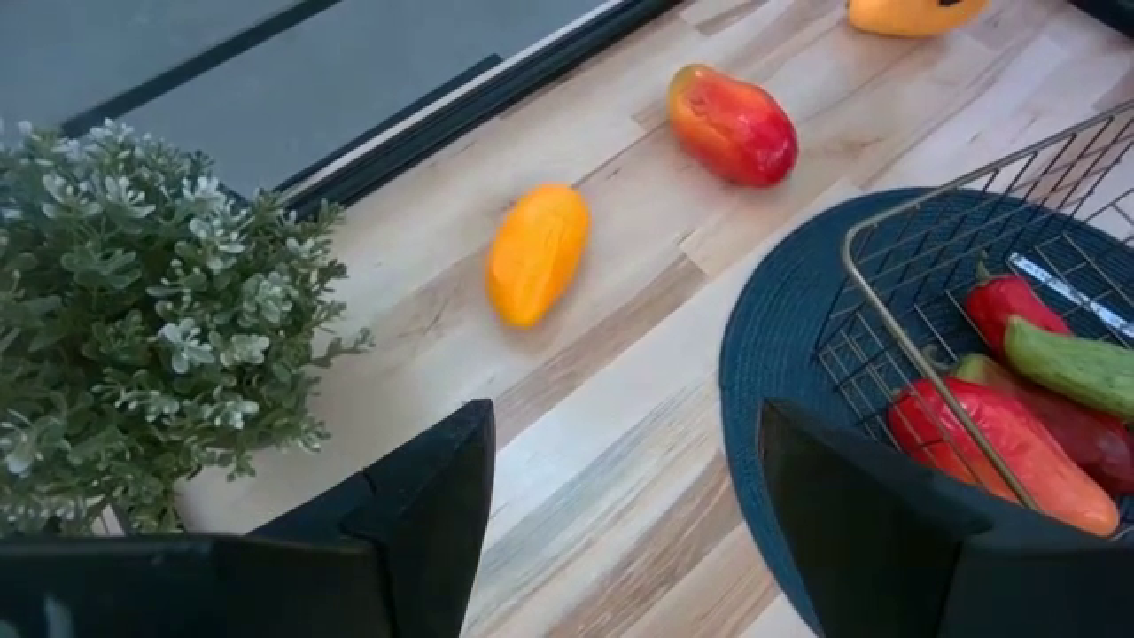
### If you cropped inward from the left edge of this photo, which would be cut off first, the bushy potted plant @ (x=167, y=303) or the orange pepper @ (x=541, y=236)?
the bushy potted plant

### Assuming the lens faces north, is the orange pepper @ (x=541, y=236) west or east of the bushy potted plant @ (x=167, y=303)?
east

